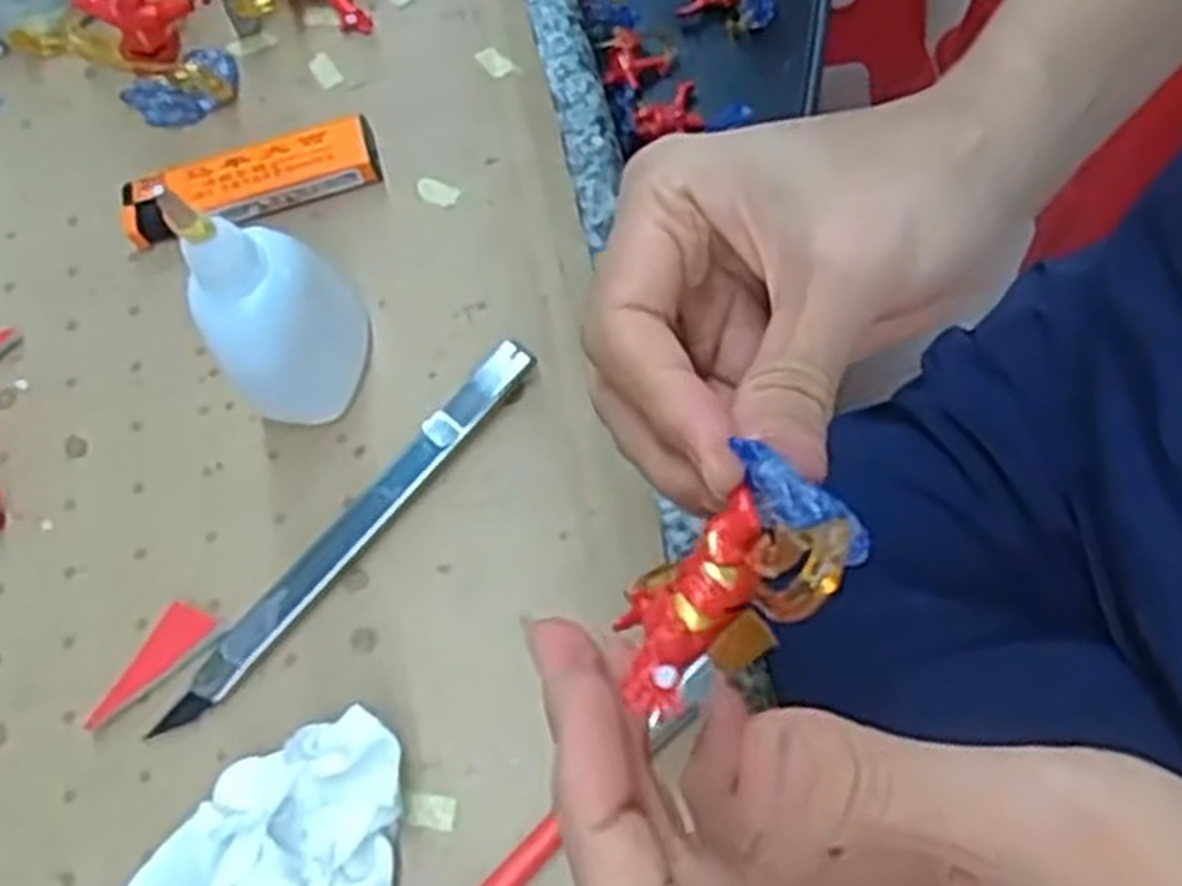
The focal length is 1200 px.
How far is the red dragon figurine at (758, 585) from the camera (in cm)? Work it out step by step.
Edge pixels: (817, 483), (642, 719)
True span ≈ 5.2 cm
Span in the image = √((817 - 642)² + (719 - 483)²) = 294 px
Depth = focal length × true span / span in the image = 1200 × 5.2 / 294 = 21.2 cm
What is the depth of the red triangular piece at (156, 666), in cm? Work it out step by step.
Edge pixels: (201, 609), (88, 732)
True span ≈ 4.5 cm
Span in the image = √((201 - 88)² + (732 - 609)²) = 167 px
Depth = focal length × true span / span in the image = 1200 × 4.5 / 167 = 32.3 cm
